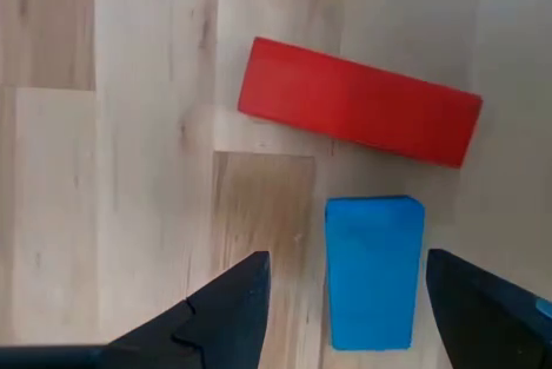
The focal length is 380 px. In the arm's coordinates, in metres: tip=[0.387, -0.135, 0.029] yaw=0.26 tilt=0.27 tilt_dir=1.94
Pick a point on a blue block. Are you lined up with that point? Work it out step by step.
Blue block: at (374, 287)
Spot straight below the gripper: (349, 255)
Offset right in the picture ≈ 0.008 m
Offset up in the picture ≈ -0.012 m
Picture right, in the arm's axes = (cos(yaw), sin(yaw)) = (cos(0.26), sin(0.26)) = (0.966, 0.257)
Picture up, in the arm's axes = (-sin(yaw), cos(yaw)) = (-0.257, 0.966)
Move = offset right × picture right + offset up × picture up = 0.008 × (0.966, 0.257) + (-0.012) × (-0.257, 0.966) = (0.011, -0.010) m
Target = tip + move = (0.387, -0.135) + (0.011, -0.010) = (0.398, -0.145) m
Distance to move = √(0.011² + (-0.010)²) = 0.015 m
Lined up (within 0.02 m)? 0.015 < 0.02, so yes
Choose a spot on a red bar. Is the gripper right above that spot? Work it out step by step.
Red bar: at (359, 101)
Spot straight below the gripper: (349, 255)
Offset right in the picture ≈ 0.003 m
Offset up in the picture ≈ 0.049 m
Picture right, in the arm's axes = (cos(yaw), sin(yaw)) = (cos(0.26), sin(0.26)) = (0.966, 0.257)
Picture up, in the arm's axes = (-sin(yaw), cos(yaw)) = (-0.257, 0.966)
Move = offset right × picture right + offset up × picture up = 0.003 × (0.966, 0.257) + 0.049 × (-0.257, 0.966) = (-0.010, 0.048) m
Target = tip + move = (0.387, -0.135) + (-0.010, 0.048) = (0.377, -0.087) m
Distance to move = √((-0.010)² + 0.048²) = 0.049 m
Lined up (within 0.02 m)? 0.049 ≥ 0.02, so no
